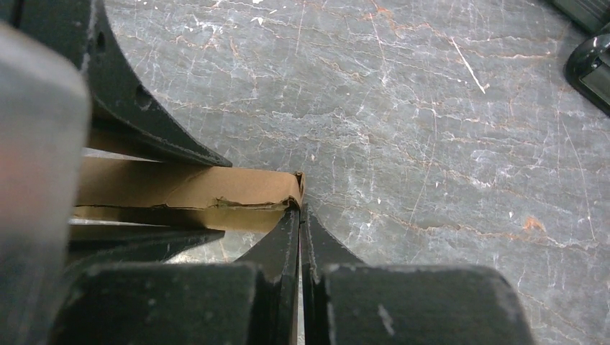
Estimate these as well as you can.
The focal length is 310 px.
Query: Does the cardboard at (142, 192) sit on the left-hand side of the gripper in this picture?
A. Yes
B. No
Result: A. Yes
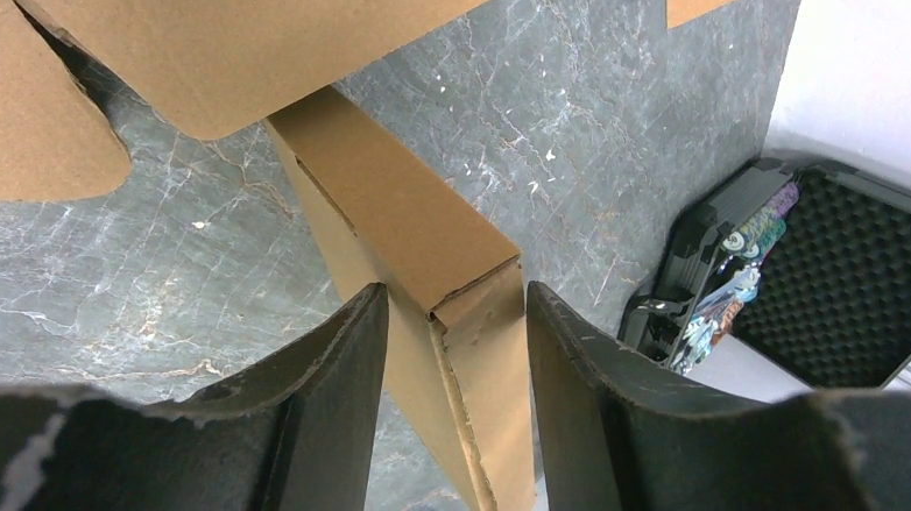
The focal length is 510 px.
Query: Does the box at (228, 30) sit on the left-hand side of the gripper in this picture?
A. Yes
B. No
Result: A. Yes
